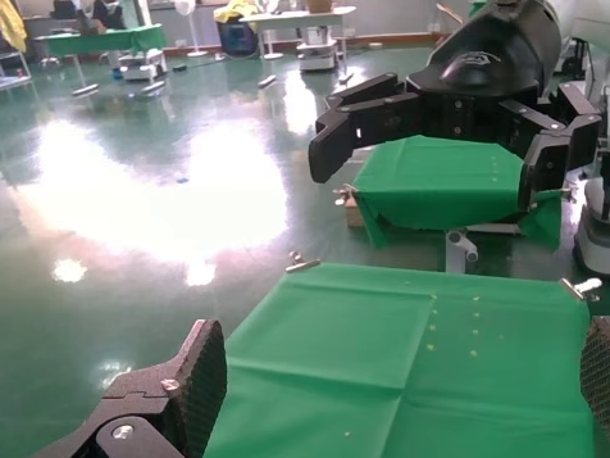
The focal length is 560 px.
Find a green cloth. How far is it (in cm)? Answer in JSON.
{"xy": [144, 37], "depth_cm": 517.5}
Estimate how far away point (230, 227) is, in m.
2.67
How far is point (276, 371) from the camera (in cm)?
83.5
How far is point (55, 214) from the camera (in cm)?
280.5
